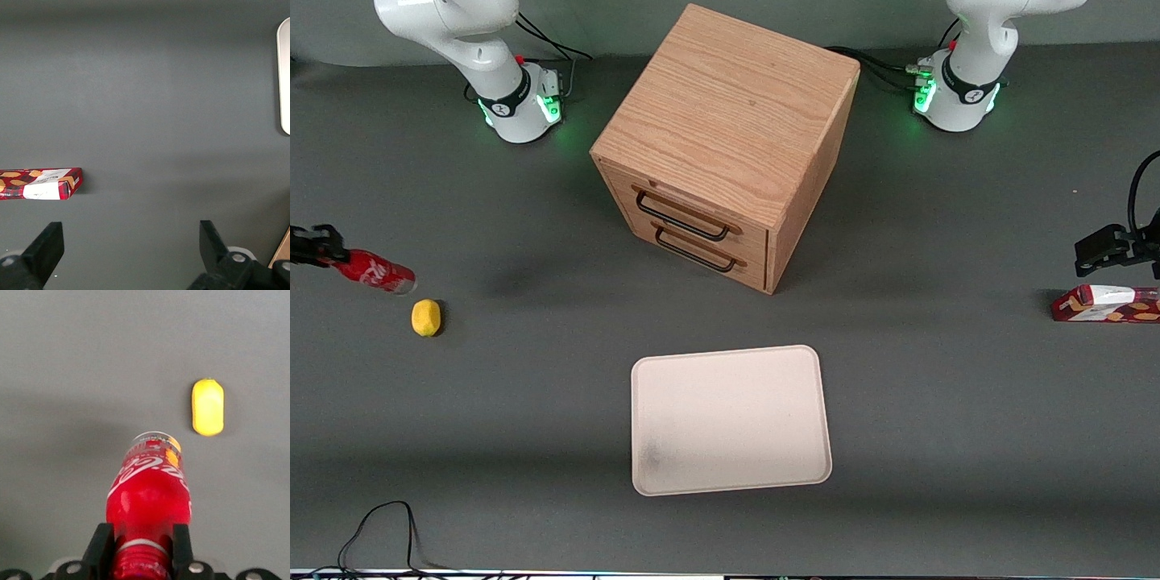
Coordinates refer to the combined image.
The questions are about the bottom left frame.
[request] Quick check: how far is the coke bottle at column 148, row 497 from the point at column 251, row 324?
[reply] 36.7 cm.
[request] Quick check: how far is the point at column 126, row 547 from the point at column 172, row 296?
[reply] 39.3 cm.
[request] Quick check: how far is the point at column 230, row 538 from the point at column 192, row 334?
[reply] 35.0 cm.
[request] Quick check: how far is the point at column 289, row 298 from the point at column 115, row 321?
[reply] 24.1 cm.
